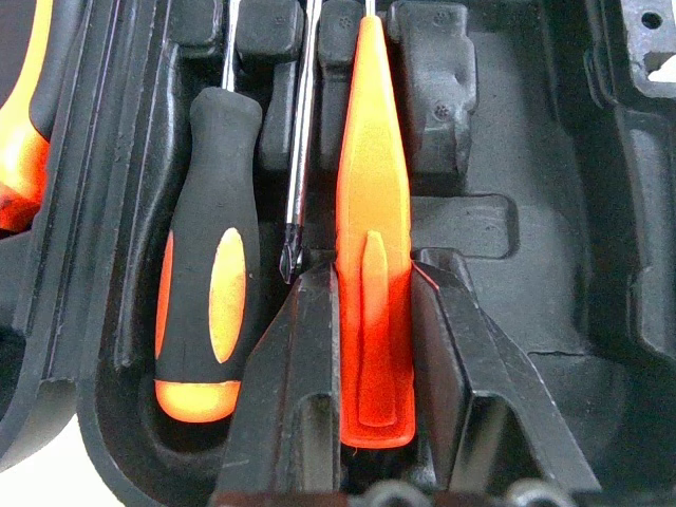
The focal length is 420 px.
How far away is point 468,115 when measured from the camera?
0.102 meters

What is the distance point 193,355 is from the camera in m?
0.089

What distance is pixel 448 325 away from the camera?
69 millimetres

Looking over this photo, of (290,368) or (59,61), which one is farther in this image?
(59,61)

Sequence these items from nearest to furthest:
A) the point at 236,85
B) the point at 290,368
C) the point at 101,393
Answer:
the point at 290,368 → the point at 101,393 → the point at 236,85

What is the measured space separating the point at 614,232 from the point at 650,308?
0.021 meters

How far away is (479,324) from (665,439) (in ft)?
0.205

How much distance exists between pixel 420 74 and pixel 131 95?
70 mm

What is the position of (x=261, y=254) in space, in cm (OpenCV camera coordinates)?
(-1.9, -0.1, 10.4)

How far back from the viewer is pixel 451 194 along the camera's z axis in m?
0.111

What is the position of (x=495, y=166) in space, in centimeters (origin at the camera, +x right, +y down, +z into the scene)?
(4.6, -2.6, 12.0)

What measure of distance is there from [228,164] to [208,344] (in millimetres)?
41

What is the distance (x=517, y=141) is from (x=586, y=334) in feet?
0.190

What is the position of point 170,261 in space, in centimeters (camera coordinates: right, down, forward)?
(-3.8, 0.1, 9.3)

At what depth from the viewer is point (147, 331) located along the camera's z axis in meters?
0.097

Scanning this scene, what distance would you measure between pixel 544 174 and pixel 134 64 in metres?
0.113

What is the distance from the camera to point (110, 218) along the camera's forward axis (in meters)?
0.091

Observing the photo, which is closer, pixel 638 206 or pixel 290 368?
pixel 290 368

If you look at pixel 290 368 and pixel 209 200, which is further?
pixel 209 200

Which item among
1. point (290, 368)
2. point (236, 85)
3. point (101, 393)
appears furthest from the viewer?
point (236, 85)

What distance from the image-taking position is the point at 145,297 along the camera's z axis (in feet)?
0.318

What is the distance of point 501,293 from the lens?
4.42 inches

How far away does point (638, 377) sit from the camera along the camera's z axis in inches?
3.95
